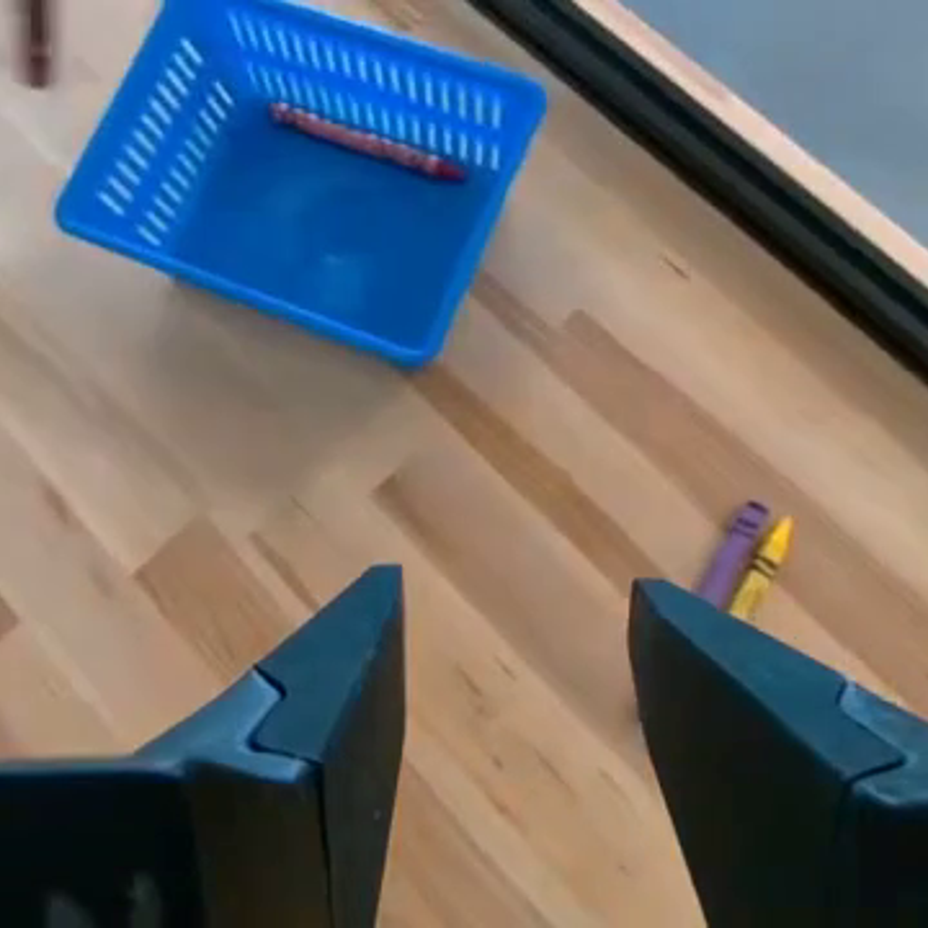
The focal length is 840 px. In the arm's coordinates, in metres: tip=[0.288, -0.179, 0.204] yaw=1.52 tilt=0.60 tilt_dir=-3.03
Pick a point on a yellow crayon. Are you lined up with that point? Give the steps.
Yellow crayon: at (761, 570)
Going straight down, the gripper lands at: (549, 644)
Offset right in the image ≈ 0.079 m
Offset up in the image ≈ 0.027 m
Image right, in the arm's axes = (cos(yaw), sin(yaw)) = (cos(1.52), sin(1.52)) = (0.051, 0.999)
Image up, in the arm's axes = (-sin(yaw), cos(yaw)) = (-0.999, 0.051)
Move = offset right × image right + offset up × image up = 0.079 × (0.051, 0.999) + 0.027 × (-0.999, 0.051) = (-0.023, 0.080) m
Goal = tip + move = (0.288, -0.179) + (-0.023, 0.080) = (0.265, -0.099) m
Distance to move = √((-0.023)² + 0.080²) = 0.083 m
Lined up (within 0.02 m)? 0.083 ≥ 0.02, so no
